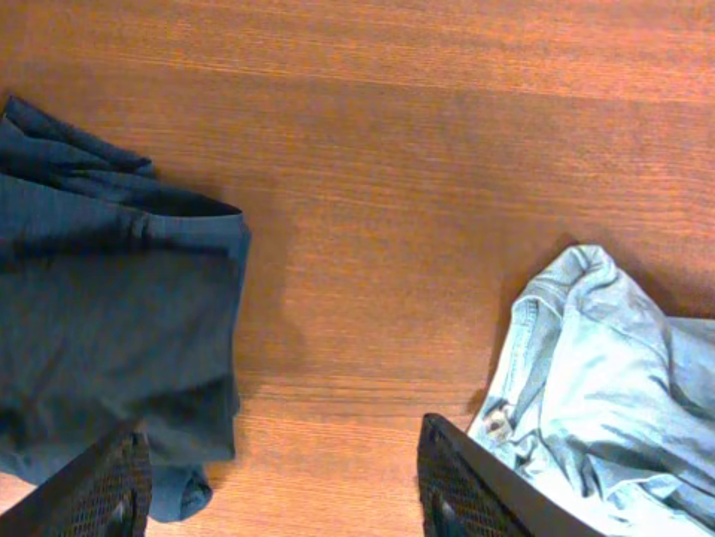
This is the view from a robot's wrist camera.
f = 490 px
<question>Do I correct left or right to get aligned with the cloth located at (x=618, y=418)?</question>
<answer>right</answer>
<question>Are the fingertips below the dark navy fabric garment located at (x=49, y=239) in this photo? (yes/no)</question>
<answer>yes</answer>
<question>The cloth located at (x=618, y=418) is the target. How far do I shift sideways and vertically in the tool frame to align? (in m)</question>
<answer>right 0.259 m, then down 0.197 m</answer>
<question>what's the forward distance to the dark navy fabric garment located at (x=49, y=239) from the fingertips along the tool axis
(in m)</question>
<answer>0.251 m</answer>
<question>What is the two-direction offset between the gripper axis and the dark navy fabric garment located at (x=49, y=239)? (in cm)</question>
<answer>left 17.2 cm, then down 6.2 cm</answer>
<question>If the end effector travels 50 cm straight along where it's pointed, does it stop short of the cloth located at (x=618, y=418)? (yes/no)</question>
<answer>no</answer>
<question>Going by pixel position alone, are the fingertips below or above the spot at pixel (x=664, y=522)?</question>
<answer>above</answer>
